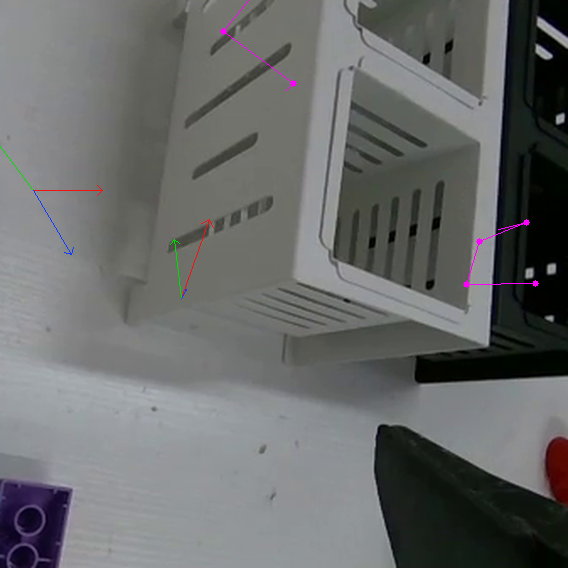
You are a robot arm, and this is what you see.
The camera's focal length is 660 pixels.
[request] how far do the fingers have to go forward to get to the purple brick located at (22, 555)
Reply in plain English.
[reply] The approach depth from the fingertips to the purple brick located at (22, 555) is about 33 mm.
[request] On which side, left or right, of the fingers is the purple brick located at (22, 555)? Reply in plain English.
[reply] Compared with the jaws, the purple brick located at (22, 555) is off to the left.
